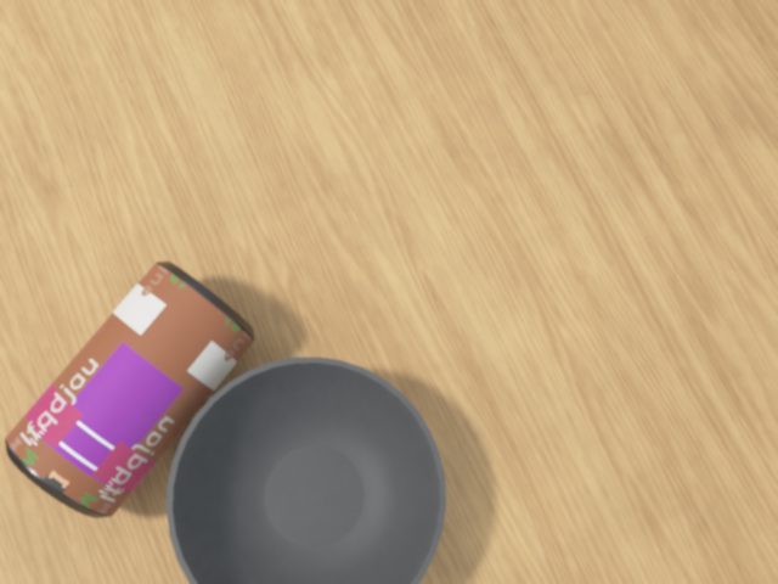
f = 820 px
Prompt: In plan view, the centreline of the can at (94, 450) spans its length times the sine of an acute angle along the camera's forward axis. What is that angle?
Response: 53 deg

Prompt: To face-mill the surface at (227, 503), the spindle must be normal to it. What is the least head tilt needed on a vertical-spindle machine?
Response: 41 deg

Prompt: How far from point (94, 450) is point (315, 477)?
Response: 11.7 cm

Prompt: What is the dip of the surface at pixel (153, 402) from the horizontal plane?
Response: 39 deg

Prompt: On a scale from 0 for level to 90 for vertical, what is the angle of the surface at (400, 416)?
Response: 68 deg

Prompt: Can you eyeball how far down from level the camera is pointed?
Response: 76 deg

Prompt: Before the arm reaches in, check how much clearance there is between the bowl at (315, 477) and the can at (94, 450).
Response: 0.8 cm

